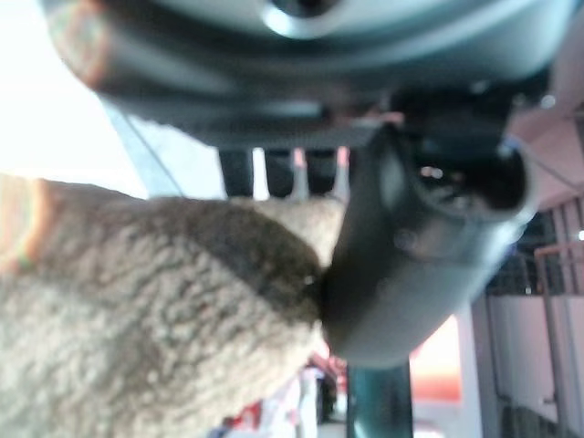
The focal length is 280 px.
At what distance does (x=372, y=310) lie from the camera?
72mm

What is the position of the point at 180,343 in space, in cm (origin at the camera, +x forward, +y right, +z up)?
(8.4, -3.8, -3.5)

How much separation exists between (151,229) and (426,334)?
87 millimetres

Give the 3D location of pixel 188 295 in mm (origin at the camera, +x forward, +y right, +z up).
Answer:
(86, -36, -20)

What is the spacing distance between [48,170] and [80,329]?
0.956ft

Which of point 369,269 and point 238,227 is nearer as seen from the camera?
point 369,269

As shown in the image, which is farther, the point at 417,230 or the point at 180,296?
the point at 180,296

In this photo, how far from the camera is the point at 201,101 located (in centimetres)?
5.7

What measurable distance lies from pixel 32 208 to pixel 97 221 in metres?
0.017

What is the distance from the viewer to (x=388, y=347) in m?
0.082

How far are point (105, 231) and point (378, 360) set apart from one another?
0.302 ft

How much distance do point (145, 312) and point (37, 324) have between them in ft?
0.085

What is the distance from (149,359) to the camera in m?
0.082

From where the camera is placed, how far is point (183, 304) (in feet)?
0.280

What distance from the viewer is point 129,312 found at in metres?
0.082

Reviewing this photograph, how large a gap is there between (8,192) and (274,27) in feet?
0.287

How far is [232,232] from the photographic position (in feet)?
0.304

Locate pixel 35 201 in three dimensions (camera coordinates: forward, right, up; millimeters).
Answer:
(79, -78, 8)

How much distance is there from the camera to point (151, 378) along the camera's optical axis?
0.082m

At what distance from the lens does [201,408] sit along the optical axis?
0.289ft

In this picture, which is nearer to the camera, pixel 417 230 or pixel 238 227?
pixel 417 230
